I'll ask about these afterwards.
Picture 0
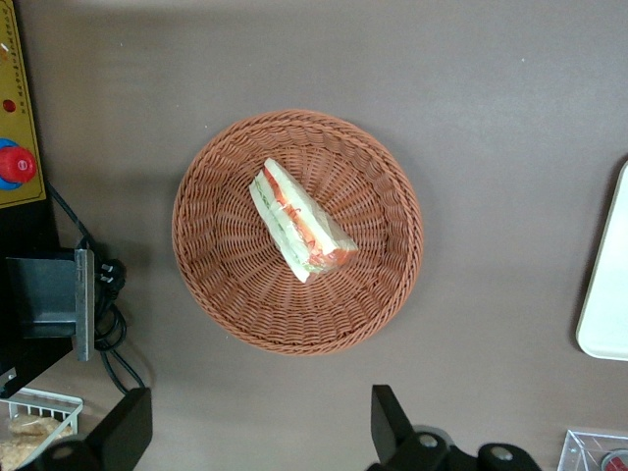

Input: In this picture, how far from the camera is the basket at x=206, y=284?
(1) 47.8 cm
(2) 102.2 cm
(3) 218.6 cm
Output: (1)
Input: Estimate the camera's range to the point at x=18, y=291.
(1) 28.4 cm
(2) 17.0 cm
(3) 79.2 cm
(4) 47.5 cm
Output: (4)
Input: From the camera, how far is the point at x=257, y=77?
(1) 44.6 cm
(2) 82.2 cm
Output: (1)
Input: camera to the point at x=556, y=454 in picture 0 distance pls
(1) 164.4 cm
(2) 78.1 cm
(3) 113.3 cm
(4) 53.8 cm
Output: (4)
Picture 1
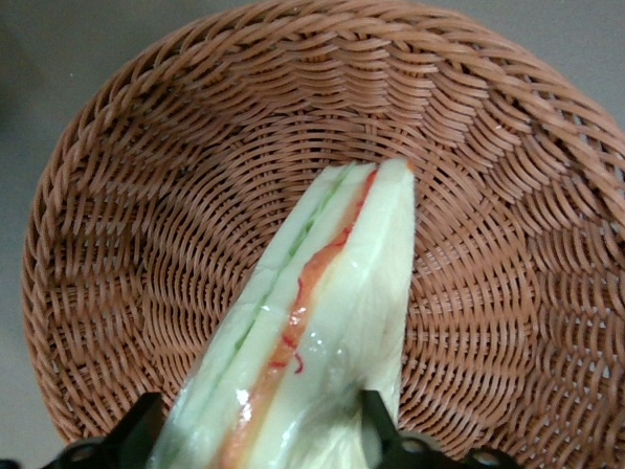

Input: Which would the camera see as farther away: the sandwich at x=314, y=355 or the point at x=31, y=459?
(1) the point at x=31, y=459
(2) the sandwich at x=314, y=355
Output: (1)
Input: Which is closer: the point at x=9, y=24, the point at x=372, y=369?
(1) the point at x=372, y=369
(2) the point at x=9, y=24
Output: (1)
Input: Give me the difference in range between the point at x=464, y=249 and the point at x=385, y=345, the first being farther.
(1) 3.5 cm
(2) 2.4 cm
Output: (1)
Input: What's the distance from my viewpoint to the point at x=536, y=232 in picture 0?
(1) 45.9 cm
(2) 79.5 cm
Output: (1)
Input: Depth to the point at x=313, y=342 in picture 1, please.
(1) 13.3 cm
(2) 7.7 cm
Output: (1)
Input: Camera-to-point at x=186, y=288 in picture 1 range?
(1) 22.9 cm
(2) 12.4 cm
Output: (1)
